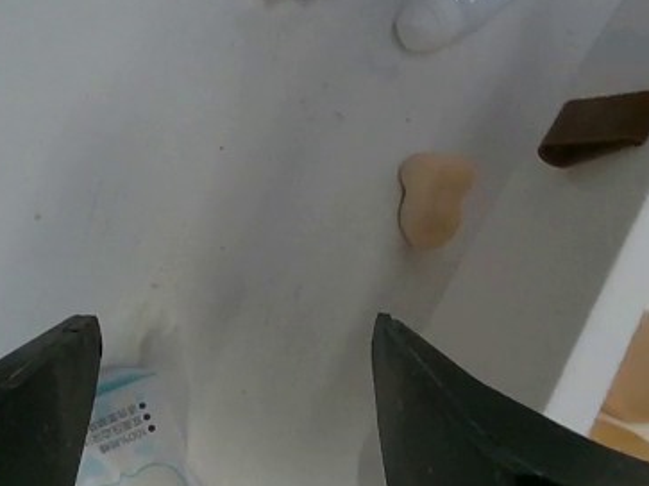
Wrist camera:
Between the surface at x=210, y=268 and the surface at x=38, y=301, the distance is 8.7 cm.
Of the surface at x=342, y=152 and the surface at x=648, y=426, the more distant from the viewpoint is the surface at x=342, y=152.
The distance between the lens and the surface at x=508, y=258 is 22.4 cm.
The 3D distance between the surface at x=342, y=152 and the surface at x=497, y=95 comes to 12.1 cm.
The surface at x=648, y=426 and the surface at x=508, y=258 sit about 8.9 cm from each other.
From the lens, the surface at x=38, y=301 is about 32.1 cm away.
